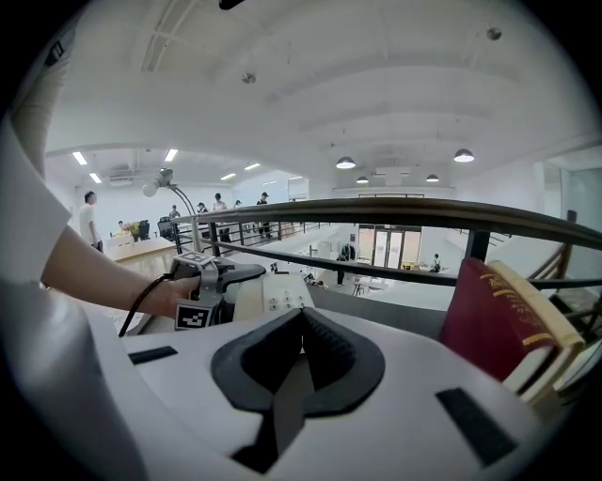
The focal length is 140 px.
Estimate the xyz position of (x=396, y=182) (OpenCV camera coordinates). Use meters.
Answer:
(4.048, -2.430, 5.210)

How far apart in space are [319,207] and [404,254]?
27.609 ft

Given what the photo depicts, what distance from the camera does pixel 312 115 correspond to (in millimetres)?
3190

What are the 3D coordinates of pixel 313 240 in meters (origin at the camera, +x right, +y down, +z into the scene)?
(0.463, 0.028, 5.558)

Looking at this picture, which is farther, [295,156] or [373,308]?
[295,156]

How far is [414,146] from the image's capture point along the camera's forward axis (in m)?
3.79

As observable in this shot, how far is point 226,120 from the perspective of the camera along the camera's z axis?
233.7cm

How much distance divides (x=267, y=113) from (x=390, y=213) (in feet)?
14.01

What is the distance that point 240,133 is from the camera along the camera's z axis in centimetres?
274.9

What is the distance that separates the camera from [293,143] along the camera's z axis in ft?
13.48

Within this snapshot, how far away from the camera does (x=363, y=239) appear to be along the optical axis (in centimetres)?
805.5

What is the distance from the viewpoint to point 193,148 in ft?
7.03

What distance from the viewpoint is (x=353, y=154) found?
17.220 feet

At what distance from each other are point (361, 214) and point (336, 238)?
8337 millimetres

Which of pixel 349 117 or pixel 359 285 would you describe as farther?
pixel 359 285

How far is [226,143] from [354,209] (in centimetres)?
353.1

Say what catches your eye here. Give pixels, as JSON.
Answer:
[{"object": "telephone", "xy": [273, 299]}]

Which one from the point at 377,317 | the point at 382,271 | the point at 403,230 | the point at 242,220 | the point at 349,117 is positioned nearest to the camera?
the point at 377,317
